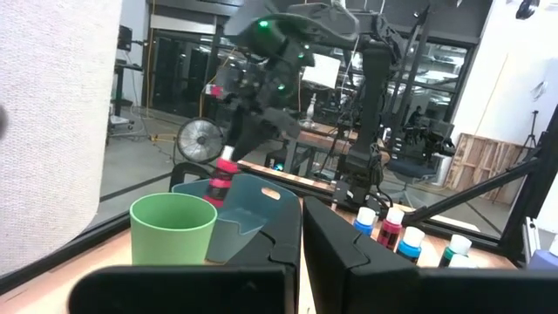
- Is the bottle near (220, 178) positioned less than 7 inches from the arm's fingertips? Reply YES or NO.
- NO
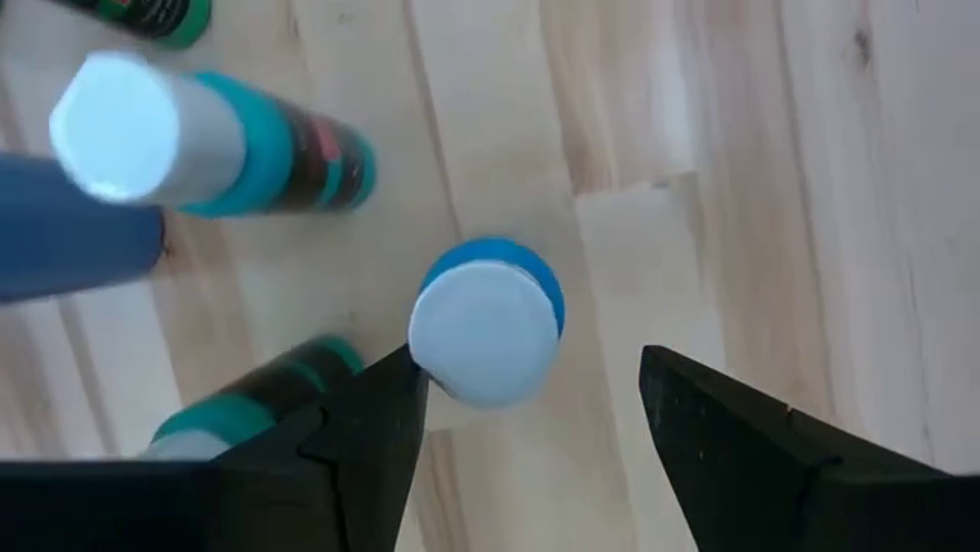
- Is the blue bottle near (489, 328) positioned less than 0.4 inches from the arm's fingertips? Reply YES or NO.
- NO
